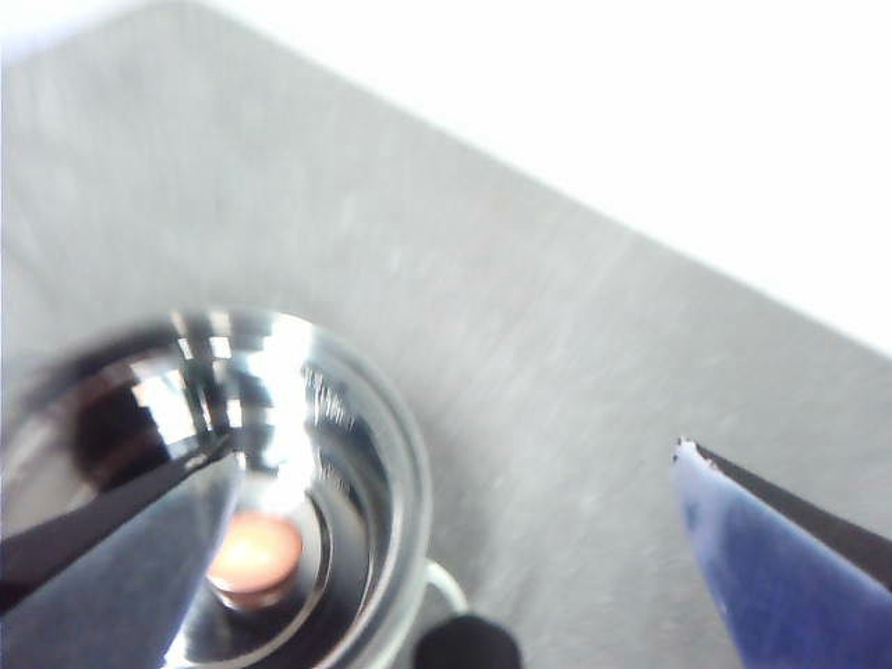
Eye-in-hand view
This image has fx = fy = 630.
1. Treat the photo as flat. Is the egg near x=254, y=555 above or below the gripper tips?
below
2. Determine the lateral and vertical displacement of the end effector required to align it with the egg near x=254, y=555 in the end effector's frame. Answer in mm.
128 left, 205 down
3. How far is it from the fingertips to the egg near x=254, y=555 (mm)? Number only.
318
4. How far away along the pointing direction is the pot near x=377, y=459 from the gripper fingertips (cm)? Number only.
20.5
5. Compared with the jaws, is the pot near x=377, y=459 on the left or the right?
left
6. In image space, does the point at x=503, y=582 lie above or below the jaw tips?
below
